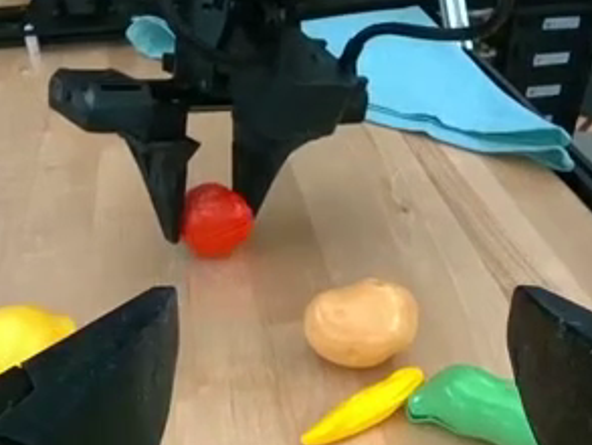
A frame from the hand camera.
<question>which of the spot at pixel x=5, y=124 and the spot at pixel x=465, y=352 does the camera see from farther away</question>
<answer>It would be the spot at pixel x=5, y=124.</answer>
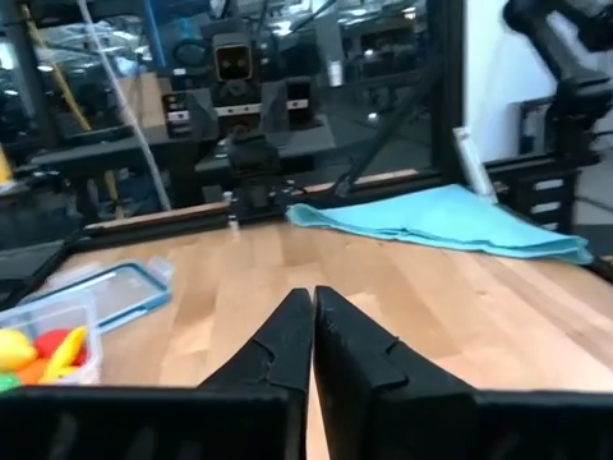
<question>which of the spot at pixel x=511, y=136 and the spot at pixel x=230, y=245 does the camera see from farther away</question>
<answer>It would be the spot at pixel x=511, y=136.</answer>
